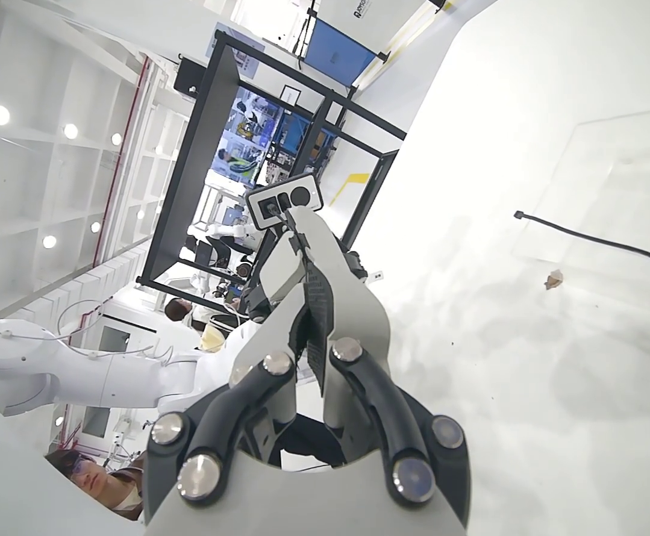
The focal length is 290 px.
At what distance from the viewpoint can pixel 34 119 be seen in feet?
8.464

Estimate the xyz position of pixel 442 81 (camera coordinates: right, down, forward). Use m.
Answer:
(0.209, -0.332, 0.519)

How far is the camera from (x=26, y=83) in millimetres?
2367

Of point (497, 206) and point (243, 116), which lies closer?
point (497, 206)

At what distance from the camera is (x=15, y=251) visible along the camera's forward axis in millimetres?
2857

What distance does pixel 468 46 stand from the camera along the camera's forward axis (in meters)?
0.467

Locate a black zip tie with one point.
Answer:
(604, 243)

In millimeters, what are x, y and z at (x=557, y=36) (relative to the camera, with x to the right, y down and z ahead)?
(238, -236, 282)

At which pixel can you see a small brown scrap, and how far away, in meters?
(553, 278), 0.208 meters

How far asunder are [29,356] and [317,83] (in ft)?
2.838

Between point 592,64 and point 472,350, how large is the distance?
26.6 centimetres

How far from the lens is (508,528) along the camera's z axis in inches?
6.67

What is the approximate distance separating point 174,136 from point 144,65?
109.9 centimetres

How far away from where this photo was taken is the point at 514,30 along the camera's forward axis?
0.359 meters

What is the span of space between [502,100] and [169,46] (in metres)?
3.457

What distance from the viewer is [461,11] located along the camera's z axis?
2.331m

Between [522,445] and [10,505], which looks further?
[10,505]

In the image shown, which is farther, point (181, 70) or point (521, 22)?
point (181, 70)

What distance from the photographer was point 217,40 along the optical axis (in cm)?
74.8
